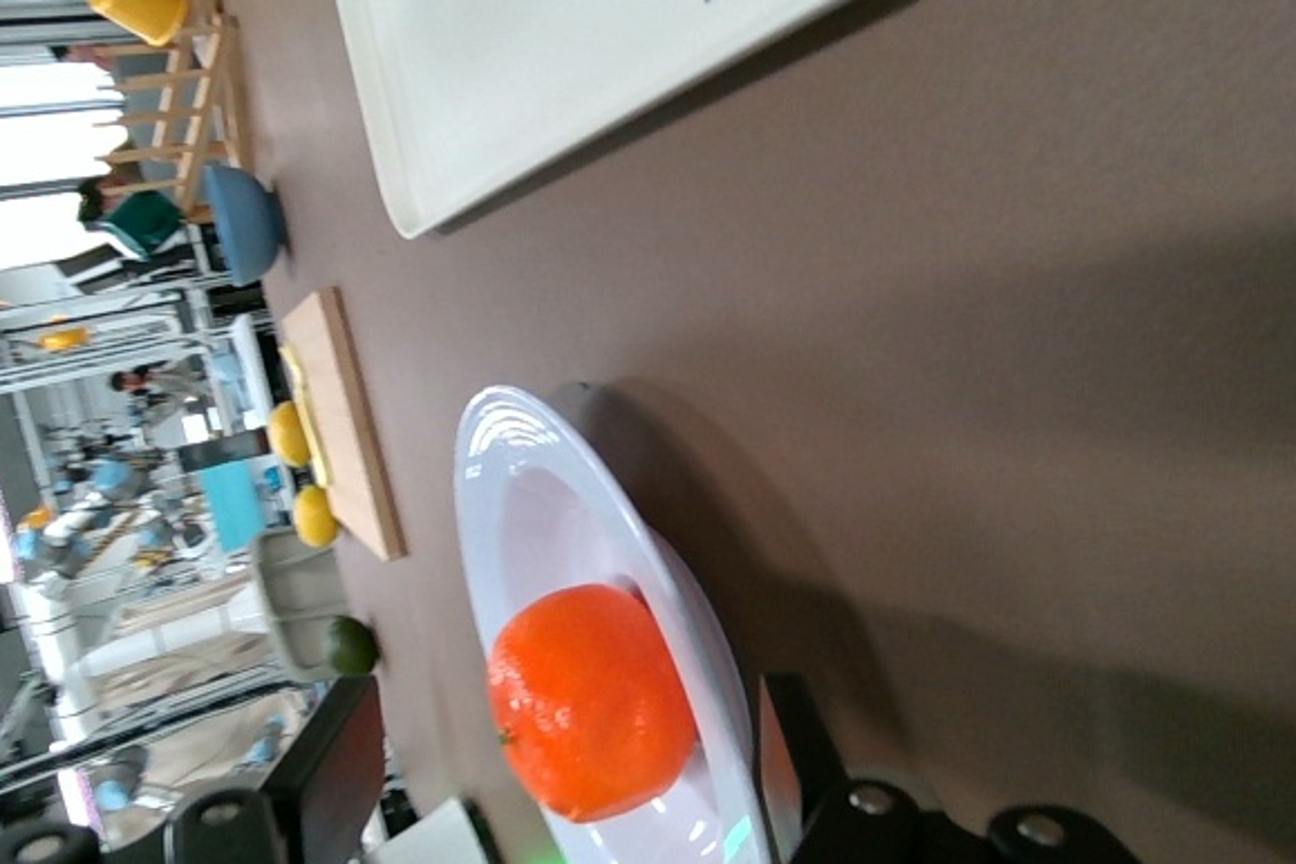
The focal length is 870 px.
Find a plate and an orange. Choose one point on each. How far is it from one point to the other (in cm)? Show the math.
Plate: pixel (549, 524), depth ~ 33.3 cm
Orange: pixel (594, 721), depth ~ 25.9 cm
Gap in the image plane ~ 5.2 cm
Depth gap = 33.3 - 25.9 = 7.4 cm
Distance = sqrt(gap in the image plane**2 + depth gap**2) = sqrt(5.2**2 + 7.4**2) = 9.0 cm
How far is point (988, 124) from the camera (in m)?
0.141
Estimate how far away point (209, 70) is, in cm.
91.6
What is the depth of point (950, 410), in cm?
16.3
